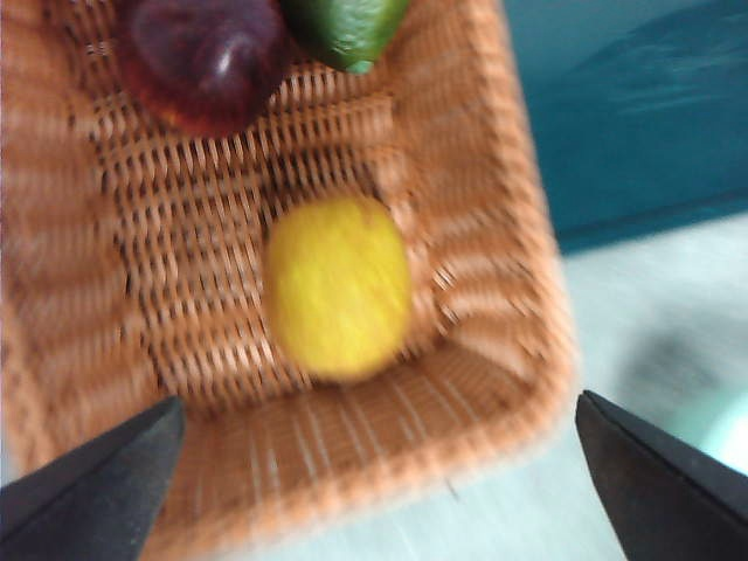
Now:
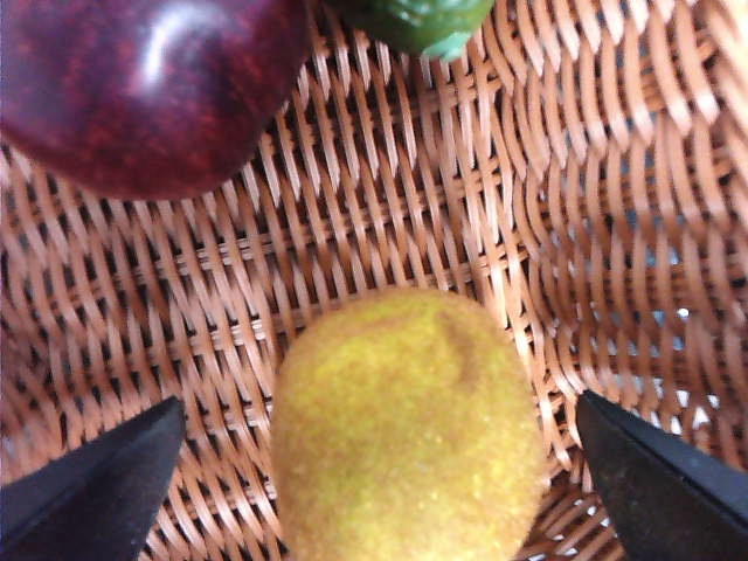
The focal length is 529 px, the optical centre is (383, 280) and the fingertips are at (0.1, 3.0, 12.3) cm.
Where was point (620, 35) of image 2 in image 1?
[450, 65]
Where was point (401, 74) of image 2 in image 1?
[338, 88]
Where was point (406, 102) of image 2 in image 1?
[341, 103]
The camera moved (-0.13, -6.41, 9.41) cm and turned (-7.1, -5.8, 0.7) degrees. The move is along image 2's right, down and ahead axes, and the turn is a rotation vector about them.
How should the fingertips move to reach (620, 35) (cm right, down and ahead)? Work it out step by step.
Match in image 1: (450, 65)
Lens distortion: small
Without the rotation = (450, 65) rotated by (7.1, 5.8, -0.7) degrees = (508, -22)
Shift in x = 508 - 620 = -112 px
Pixels from centre = 508 - 383 = 125 px
Depth = (focal length * move right - pixels from centre * move ahead) / shift = (529 * (-0.13) - 125 * 9.41) / (-112) = (-68.77 - 1176.25) / (-112) = -1245.02 / (-112) = 11.1 cm
Right of the camera = (x - centre x) * depth / focal length = (620 - 383) * 11.1 / 529 = 5.0 cm
Down from the camera = (y - centre y) * depth / focal length = (35 - 280) * 11.1 / 529 = -5.1 cm
From the fingertips = (right, down, depth) - fingertips = (5.0, -5.1, 11.1) - (0.1, 3.0, 12.3) = (4.9, -8.1, -1.2) cm
Between the fingers? no
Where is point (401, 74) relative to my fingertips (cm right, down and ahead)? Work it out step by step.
Match in image 1: (338, 88)
Lens distortion: small
Without the rotation = (338, 88) rotated by (7.1, 5.8, -0.7) degrees = (388, 11)
Shift in y = 11 - 74 = -63 px
Pixels from centre = 11 - 280 = -269 px
Depth = (focal length * move down - pixels from centre * move ahead) / shift = (529 * (-6.41) - (-269) * 9.41) / (-63) = (-3390.89 - (-2531.29)) / (-63) = -859.6 / (-63) = 13.6 cm
Right of the camera = (x - centre x) * depth / focal length = (401 - 383) * 13.6 / 529 = 0.5 cm
Down from the camera = (y - centre y) * depth / focal length = (74 - 280) * 13.6 / 529 = -5.3 cm
From the fingertips = (right, down, depth) - fingertips = (0.5, -5.3, 13.6) - (0.1, 3.0, 12.3) = (0.4, -8.3, 1.3) cm
Between the fingers? no
